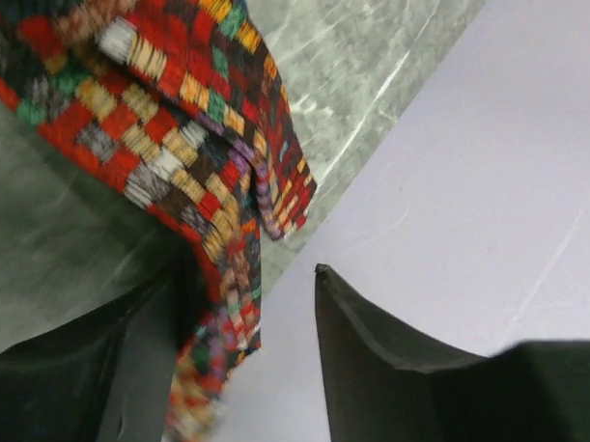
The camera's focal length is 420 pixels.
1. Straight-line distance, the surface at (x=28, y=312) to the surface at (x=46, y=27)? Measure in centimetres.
about 8.2 centimeters
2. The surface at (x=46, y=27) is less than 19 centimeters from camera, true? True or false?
true
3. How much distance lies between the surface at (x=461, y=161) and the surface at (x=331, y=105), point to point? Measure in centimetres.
about 10.5 centimeters
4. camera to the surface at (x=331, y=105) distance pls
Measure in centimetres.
about 19.3 centimeters
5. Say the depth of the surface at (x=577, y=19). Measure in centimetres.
about 27.3 centimeters
